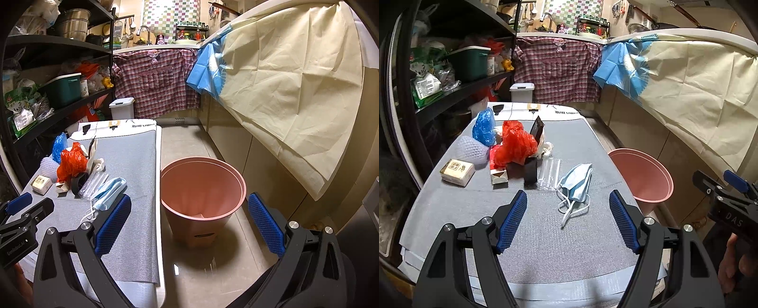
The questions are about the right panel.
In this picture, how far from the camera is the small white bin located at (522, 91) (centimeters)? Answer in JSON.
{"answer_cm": 100.2}

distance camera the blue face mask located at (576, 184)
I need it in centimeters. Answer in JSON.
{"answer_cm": 25.2}

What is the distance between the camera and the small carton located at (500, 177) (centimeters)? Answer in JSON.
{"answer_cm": 25.5}

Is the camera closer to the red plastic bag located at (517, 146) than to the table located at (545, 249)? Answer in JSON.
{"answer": false}

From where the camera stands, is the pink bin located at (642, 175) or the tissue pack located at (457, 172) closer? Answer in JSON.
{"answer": "tissue pack"}

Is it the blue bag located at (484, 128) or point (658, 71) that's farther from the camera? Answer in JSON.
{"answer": "point (658, 71)"}

